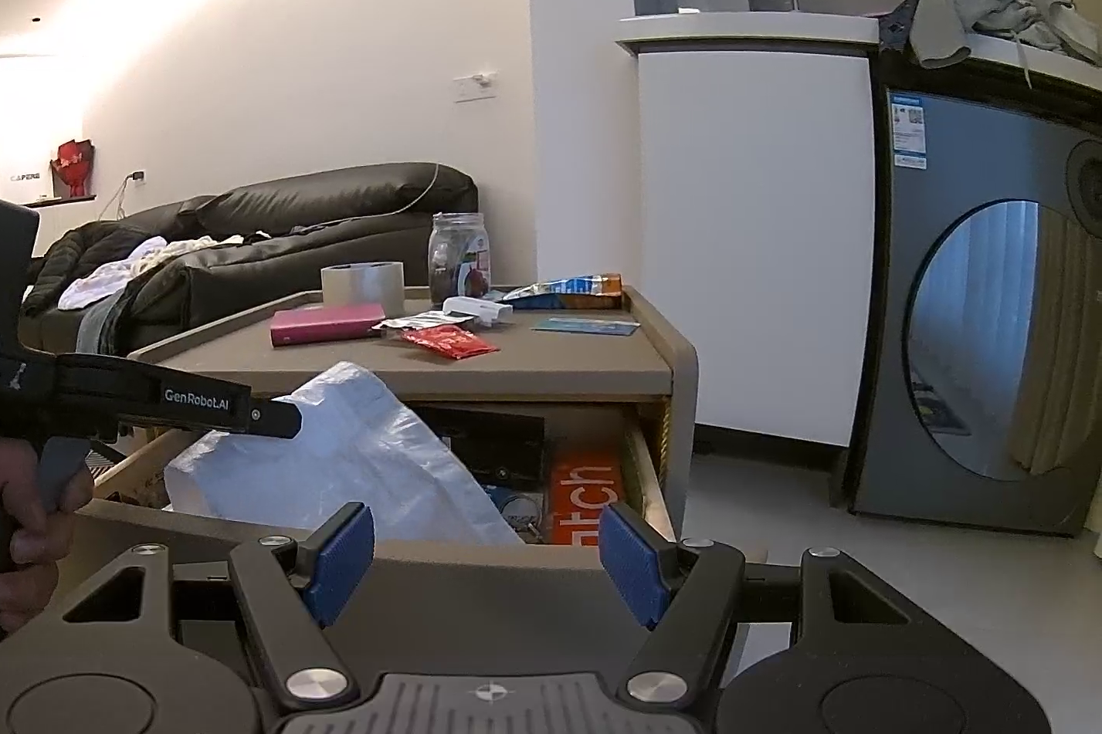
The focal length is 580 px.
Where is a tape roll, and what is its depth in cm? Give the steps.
Position in the image: (353, 282)
Endpoints: (322, 289), (404, 289)
Size in pixels = 404 − 322 = 82 px
Physical size ≈ 8.9 cm
Distance = focal length × physical size ÷ size in pixels = 580 × 8.9 ÷ 82 = 63.0 cm
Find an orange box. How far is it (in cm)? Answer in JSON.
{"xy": [584, 481], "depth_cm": 39.7}
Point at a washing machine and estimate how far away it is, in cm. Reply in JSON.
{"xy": [979, 407], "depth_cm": 74.4}
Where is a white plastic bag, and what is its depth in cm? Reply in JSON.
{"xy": [361, 446], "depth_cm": 28.6}
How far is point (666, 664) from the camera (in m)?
0.060
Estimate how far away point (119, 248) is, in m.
2.003
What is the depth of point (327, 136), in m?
2.102
